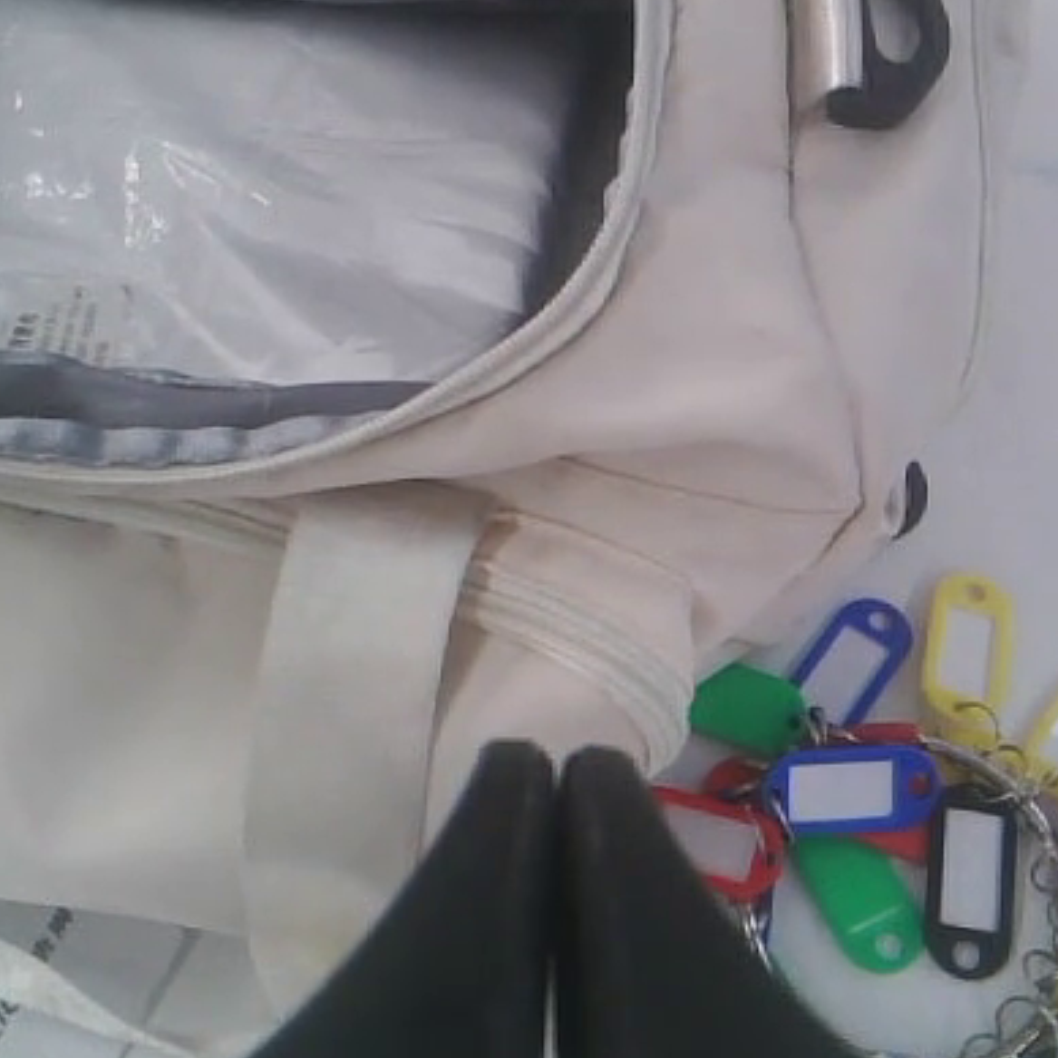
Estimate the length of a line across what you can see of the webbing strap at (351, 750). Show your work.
Actual size: about 3.7 cm
Endpoints: (249, 731), (428, 765)
Apparent size = sqrt((428 - 249)^2 + (765 - 731)^2) = 182 px
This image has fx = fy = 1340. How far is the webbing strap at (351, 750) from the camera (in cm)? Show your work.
Distance from the camera = focal length * actual size / apparent size = 1340 * 3.7 / 182 = 27.2 cm
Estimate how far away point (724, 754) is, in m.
0.370
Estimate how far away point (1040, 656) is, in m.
0.378
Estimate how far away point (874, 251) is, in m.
0.263
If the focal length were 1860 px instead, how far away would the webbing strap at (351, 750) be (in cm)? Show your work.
Distance from the camera = focal length * actual size / apparent size = 1860 * 3.7 / 182 = 37.8 cm
